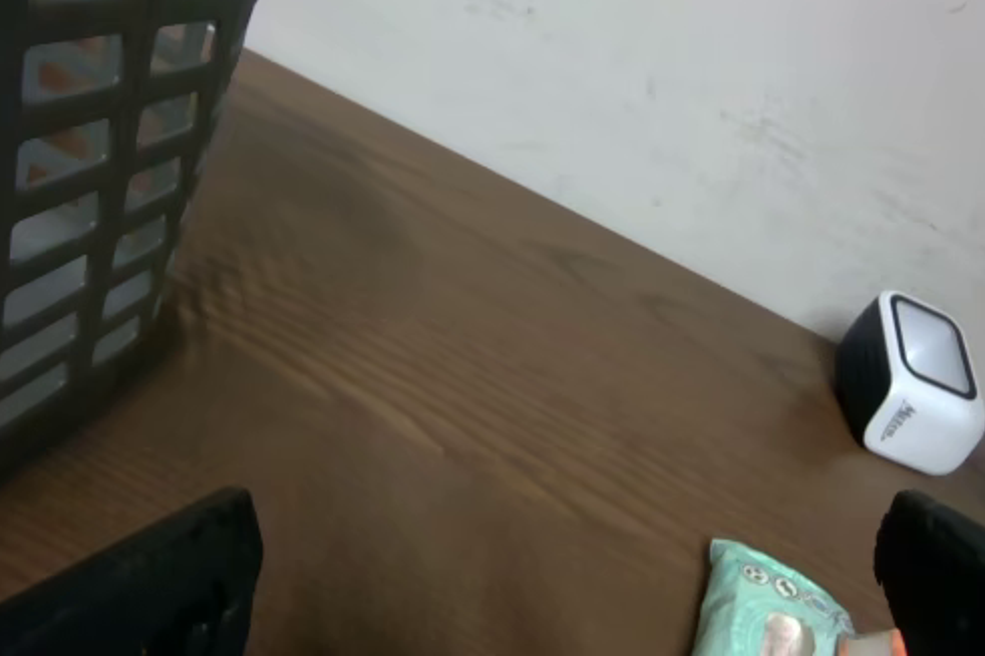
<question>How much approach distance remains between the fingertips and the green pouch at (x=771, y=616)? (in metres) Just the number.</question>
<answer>0.123</answer>
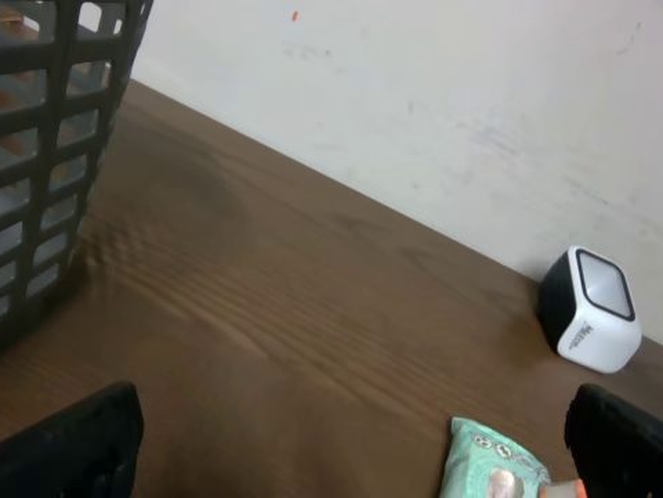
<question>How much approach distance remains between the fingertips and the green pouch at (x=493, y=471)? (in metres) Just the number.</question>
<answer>0.123</answer>
